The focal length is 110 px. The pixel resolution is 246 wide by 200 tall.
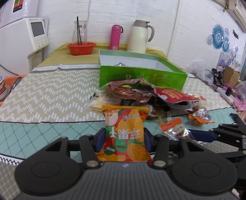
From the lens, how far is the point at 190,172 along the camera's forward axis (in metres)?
0.05

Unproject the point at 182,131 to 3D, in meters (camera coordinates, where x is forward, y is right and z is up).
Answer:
(0.165, 0.090, -0.047)

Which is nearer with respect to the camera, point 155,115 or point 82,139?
point 82,139

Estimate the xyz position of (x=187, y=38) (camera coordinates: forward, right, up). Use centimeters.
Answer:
(82.5, 56.0, 59.0)

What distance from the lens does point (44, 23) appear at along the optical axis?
48.5 cm

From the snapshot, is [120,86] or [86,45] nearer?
[120,86]

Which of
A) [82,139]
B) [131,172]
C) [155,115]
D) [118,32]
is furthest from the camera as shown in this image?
[118,32]

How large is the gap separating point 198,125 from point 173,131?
129mm

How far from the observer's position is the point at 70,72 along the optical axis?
369 millimetres

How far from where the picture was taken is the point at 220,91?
0.72 metres

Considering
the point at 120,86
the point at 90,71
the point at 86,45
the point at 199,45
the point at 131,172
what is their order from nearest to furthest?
the point at 131,172
the point at 120,86
the point at 90,71
the point at 86,45
the point at 199,45

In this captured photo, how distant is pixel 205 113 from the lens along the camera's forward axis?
0.22m

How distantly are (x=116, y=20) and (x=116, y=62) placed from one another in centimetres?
44.0

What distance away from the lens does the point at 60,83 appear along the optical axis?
29.8 centimetres

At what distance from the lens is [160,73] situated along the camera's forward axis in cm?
31.1

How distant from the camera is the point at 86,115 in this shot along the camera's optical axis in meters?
0.22

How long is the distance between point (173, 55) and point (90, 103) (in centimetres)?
92.6

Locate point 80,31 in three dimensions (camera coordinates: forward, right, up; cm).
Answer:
(53.4, -26.8, 41.2)

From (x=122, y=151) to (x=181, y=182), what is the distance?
0.09m

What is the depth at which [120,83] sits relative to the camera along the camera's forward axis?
262mm

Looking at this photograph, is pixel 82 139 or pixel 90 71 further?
pixel 90 71

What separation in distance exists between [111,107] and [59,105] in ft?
0.45

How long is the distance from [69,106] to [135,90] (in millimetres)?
151
